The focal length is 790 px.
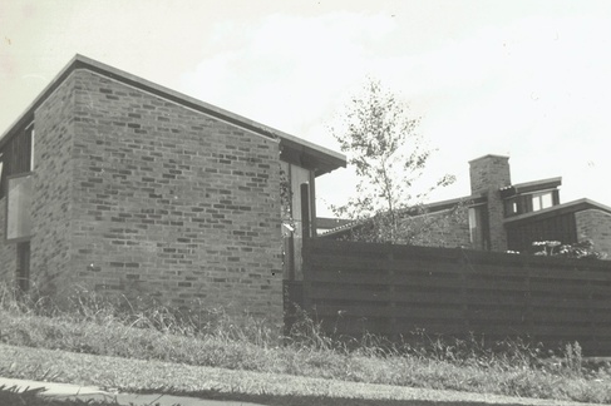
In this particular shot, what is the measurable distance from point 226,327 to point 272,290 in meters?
1.15

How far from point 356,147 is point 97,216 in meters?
7.47

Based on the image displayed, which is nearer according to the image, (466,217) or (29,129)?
(29,129)

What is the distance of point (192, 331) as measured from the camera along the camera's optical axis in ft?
36.6

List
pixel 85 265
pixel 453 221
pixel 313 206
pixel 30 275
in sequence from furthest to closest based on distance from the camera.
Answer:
pixel 453 221 → pixel 313 206 → pixel 30 275 → pixel 85 265

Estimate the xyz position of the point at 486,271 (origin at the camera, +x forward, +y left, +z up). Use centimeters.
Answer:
(1311, -303, -115)

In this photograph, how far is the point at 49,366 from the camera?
281 inches

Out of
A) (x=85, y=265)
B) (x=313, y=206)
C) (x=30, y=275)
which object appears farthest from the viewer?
(x=313, y=206)

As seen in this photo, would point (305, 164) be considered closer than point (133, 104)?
No

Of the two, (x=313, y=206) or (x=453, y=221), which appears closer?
(x=313, y=206)

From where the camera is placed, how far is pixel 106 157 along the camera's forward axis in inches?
476

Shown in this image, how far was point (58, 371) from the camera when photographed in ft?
22.8

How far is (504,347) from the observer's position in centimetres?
1289

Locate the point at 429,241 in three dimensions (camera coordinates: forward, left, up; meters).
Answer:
(17.65, -2.79, -0.86)

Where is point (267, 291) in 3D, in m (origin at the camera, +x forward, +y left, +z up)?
(12.65, 0.60, -1.41)

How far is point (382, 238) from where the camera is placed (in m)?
16.6

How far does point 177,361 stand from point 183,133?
4880 millimetres

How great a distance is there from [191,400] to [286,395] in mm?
1014

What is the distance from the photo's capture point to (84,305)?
11102mm

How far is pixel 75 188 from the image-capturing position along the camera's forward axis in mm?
11791

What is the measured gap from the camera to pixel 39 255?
13244 millimetres

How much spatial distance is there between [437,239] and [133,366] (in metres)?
12.0

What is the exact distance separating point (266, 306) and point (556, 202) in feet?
53.6
